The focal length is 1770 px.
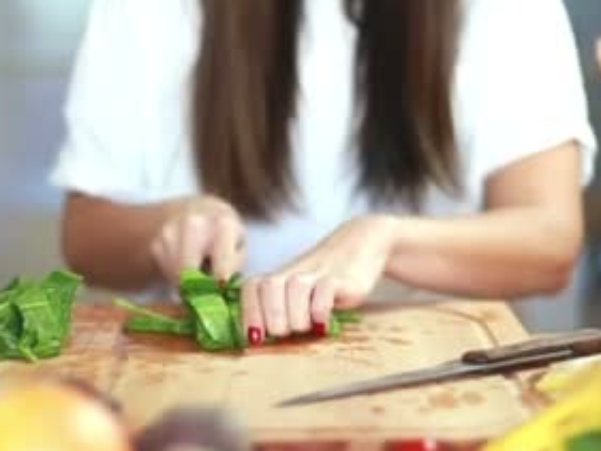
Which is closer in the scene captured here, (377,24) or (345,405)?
(345,405)

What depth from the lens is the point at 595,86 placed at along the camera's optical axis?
3.20 metres

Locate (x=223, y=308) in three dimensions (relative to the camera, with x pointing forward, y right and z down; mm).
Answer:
(1319, -57, 62)

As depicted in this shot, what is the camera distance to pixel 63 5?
11.9 feet

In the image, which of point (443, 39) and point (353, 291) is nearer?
point (353, 291)

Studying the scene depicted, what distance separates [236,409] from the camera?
3.57ft

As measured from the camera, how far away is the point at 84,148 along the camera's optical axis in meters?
1.89

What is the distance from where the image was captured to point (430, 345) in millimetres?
1313

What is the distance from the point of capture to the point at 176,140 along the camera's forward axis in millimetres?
1888

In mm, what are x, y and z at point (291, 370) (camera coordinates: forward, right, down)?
(1217, -6, 100)

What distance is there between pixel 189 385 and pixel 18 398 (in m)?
0.45

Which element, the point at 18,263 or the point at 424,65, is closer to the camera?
the point at 424,65

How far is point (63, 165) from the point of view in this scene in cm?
190

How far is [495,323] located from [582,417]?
0.51m

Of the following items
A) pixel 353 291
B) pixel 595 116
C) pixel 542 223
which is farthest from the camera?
pixel 595 116

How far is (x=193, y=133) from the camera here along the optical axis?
6.08 ft

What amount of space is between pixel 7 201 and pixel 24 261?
0.13 m

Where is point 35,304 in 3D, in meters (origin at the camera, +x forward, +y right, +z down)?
(1.28, -0.19, 0.06)

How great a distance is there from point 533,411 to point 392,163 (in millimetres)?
803

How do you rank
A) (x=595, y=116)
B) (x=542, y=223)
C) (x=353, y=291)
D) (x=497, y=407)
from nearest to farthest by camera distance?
(x=497, y=407) < (x=353, y=291) < (x=542, y=223) < (x=595, y=116)

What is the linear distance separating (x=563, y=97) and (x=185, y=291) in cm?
64

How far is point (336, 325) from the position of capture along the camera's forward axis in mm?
1367

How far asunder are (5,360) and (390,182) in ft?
2.21
